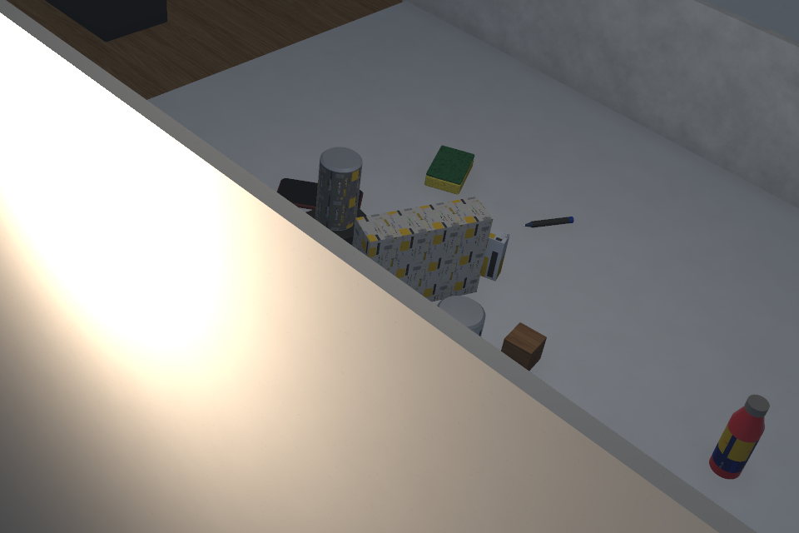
From the viewpoint, the sponge at (449, 170) is farther than the box at (429, 246) by approximately 0.33 m.
From the viewpoint, the marker at (550, 221) is farther than the spot at pixel (177, 455) by approximately 0.55 m.
From the viewpoint, the spot at pixel (462, 321) is farther than the spot at pixel (49, 130) by approximately 0.32 m.
From the viewpoint, the spot at pixel (609, 142) is farther than the bottle at (740, 438) by approximately 0.70 m.
From the viewpoint, the spot at pixel (321, 84) is farther than the spot at pixel (356, 241) by approximately 0.57 m.
